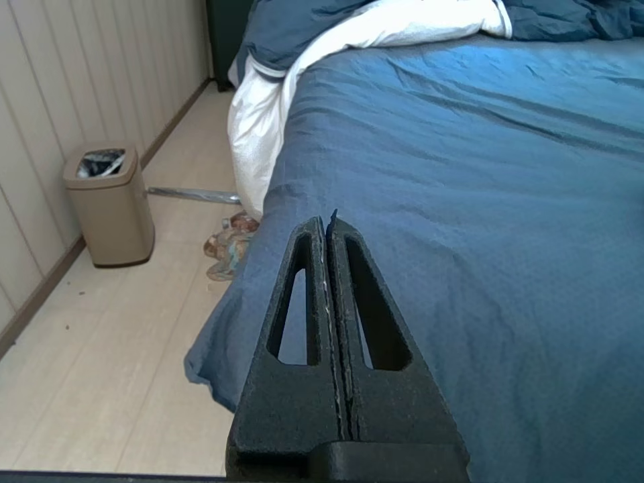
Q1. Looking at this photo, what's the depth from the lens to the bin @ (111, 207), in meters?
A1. 0.932 meters

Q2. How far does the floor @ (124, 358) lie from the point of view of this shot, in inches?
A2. 32.1 inches

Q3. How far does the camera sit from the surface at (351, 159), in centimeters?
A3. 50.1 centimeters

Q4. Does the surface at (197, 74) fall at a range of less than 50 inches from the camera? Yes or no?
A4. No

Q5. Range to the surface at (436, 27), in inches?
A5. 34.5 inches

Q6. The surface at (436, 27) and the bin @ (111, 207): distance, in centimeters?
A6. 76.8 centimeters

